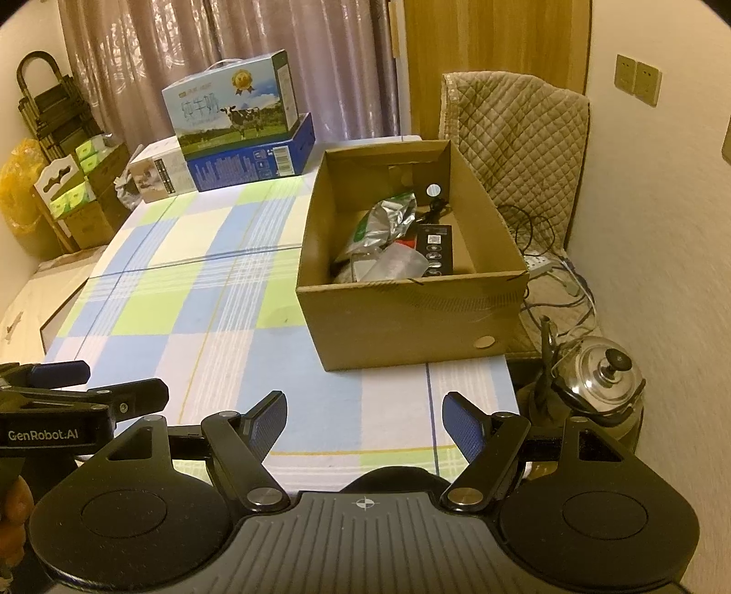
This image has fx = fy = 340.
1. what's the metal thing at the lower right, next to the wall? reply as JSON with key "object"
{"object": "kettle"}
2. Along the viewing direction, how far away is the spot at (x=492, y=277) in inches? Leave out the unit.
11.1
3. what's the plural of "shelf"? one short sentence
The plural of "shelf" is "shelves".
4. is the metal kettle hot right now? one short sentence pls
I can't tell the kettle's temperature from a photo.
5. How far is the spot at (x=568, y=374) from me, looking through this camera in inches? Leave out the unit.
20.7
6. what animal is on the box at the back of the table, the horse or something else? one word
Cow
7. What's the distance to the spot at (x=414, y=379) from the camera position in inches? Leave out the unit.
14.5
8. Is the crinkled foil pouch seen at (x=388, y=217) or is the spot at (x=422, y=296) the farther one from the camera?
crinkled foil pouch seen at (x=388, y=217)
